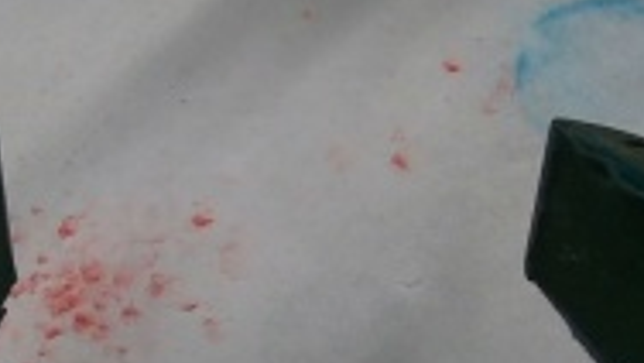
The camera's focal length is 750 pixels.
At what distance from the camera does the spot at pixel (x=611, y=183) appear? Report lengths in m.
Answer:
0.098
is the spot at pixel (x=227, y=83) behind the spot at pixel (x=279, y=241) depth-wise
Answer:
yes
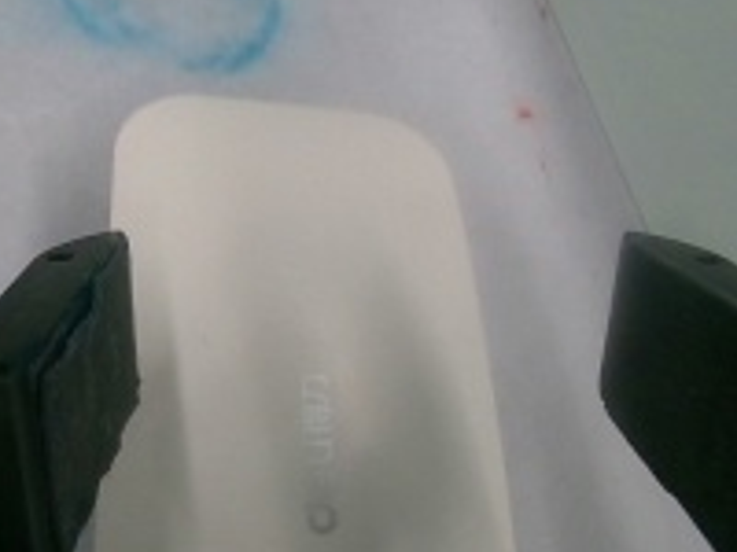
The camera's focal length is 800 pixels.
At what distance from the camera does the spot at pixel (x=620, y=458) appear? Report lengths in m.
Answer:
0.164
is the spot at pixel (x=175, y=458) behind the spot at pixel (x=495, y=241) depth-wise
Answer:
no
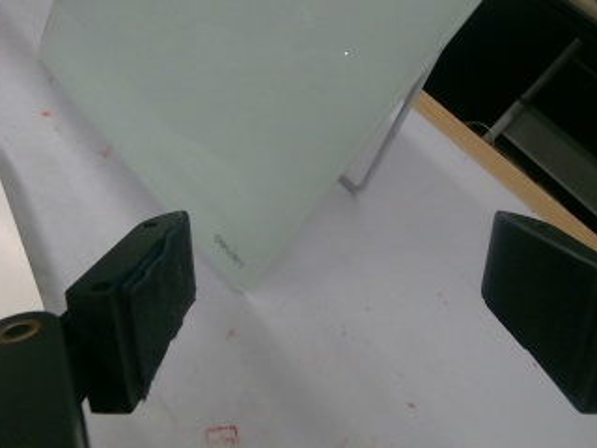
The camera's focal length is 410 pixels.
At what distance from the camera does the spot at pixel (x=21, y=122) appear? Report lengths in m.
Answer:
0.234
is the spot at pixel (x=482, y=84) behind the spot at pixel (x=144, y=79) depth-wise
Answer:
yes
